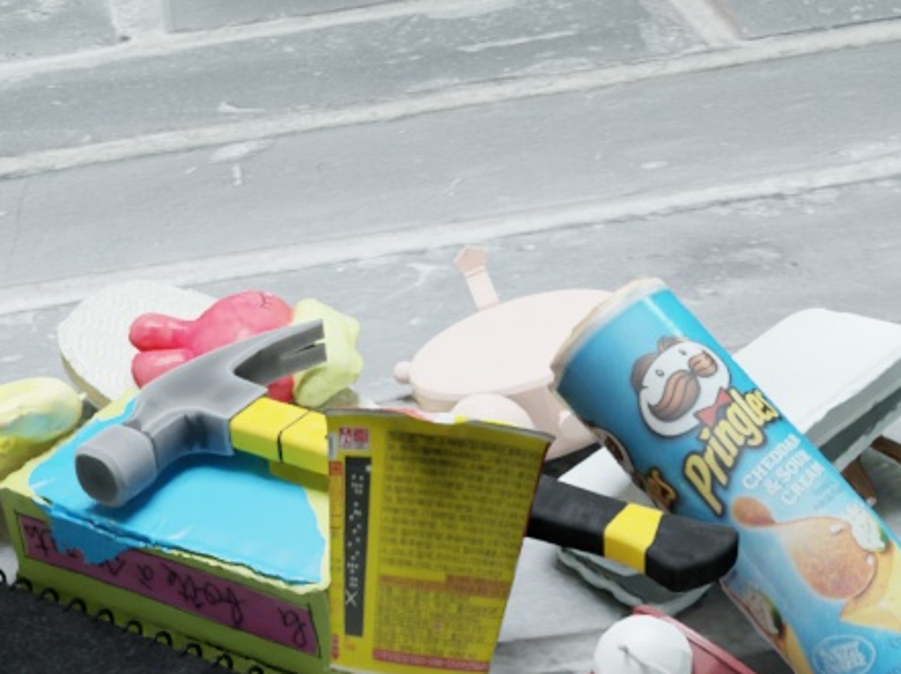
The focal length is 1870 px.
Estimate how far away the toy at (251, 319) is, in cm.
106.4
